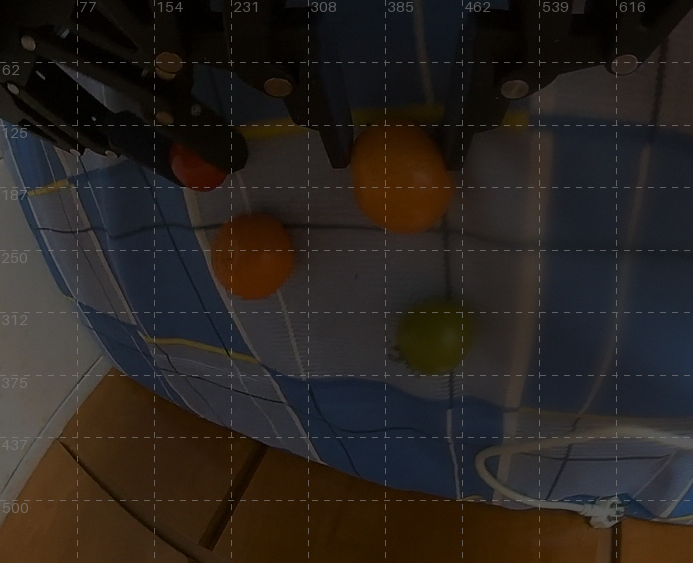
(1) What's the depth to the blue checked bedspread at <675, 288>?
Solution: Around 0.107m
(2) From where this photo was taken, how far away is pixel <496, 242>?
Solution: Around 0.132m
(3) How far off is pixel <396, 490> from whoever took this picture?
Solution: Around 0.318m
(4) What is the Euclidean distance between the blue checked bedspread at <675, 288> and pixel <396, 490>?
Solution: Around 0.306m
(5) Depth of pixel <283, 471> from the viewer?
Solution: Around 0.364m
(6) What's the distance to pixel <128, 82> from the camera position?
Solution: Around 0.087m
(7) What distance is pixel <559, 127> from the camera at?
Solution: Around 0.097m
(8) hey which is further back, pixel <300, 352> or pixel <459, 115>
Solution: Pixel <300, 352>
